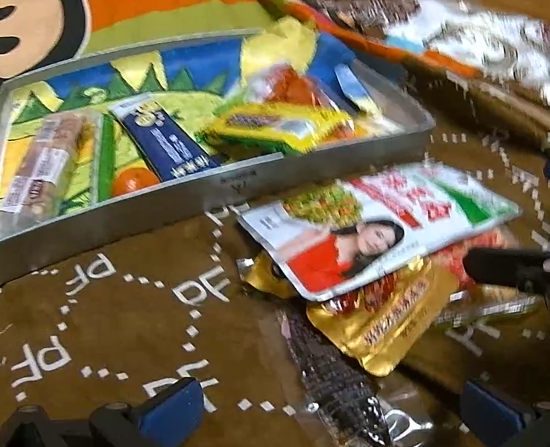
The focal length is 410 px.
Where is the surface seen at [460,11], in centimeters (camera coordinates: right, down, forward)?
(23.1, -29.3, 44.3)

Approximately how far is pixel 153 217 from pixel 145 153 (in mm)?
79

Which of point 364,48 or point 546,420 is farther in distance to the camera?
point 364,48

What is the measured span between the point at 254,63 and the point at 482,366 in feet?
1.274

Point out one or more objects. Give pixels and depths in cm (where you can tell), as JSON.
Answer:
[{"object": "blue stick pack", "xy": [169, 143], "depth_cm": 30.0}, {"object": "dark clear-wrapped snack", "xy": [340, 391]}, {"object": "metal tray", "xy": [242, 181], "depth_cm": 25.3}, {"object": "gold packet", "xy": [384, 320], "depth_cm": 16.7}, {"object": "small orange", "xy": [133, 181], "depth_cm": 23.7}, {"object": "yellow packet", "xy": [280, 127], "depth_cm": 26.4}]

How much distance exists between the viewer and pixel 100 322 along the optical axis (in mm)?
177

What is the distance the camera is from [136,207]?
230 millimetres

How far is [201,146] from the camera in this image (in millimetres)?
311

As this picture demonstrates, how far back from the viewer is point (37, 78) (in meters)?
0.354

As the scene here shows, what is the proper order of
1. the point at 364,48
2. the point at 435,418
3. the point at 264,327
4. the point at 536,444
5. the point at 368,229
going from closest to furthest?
the point at 536,444
the point at 435,418
the point at 264,327
the point at 368,229
the point at 364,48

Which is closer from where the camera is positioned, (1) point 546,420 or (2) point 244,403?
(1) point 546,420

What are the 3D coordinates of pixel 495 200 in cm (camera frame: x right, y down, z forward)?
(13.3, -1.7, 22.0)

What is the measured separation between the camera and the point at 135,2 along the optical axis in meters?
0.448

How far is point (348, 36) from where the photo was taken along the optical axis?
415 millimetres

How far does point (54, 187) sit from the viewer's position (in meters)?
0.236

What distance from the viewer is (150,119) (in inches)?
12.62

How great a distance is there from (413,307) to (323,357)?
4.6 cm

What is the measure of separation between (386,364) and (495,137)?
26.8 cm
